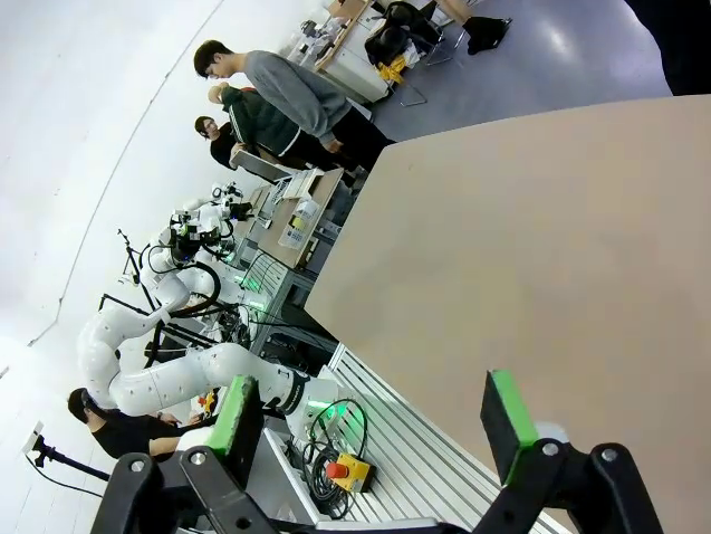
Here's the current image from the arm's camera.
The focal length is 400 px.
How distant is the spot at pixel x=524, y=26 from the spot at pixel x=651, y=66 (metres)? roughly 1.43 m
What's the depth of the spot at pixel x=21, y=369 in this frame (metres)? roughly 2.68 m
Let me check the distance from the spot at pixel x=674, y=365 to the spot at pixel x=403, y=179. [metres] roughly 0.85 m
Which is closer: the spot at pixel x=403, y=179, the spot at pixel x=480, y=421? the spot at pixel x=480, y=421
Between the spot at pixel x=21, y=369 and the spot at pixel x=655, y=93, how far is it (metres)? roughly 4.90 m
What's the z-distance of the spot at pixel x=524, y=26 from the camera (metres)? roughly 2.52 m
